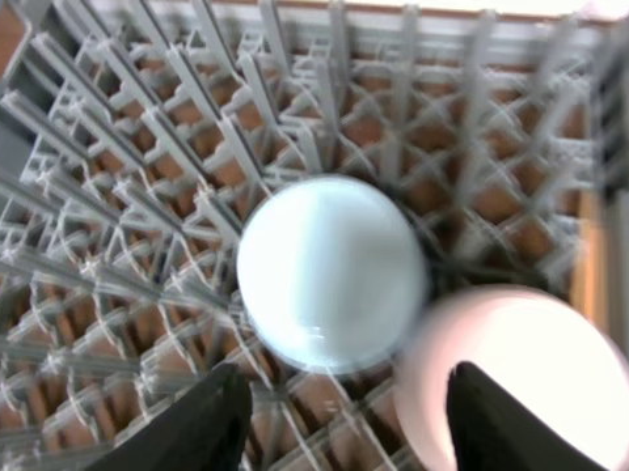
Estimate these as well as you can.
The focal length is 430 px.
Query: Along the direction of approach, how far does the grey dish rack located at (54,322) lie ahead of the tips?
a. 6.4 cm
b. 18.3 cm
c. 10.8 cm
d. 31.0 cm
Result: b. 18.3 cm
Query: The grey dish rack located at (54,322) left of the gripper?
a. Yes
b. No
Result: a. Yes
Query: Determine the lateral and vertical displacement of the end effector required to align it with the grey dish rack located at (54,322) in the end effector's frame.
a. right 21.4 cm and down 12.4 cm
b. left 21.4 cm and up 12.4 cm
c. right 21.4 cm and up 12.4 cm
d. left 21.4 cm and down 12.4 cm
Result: d. left 21.4 cm and down 12.4 cm
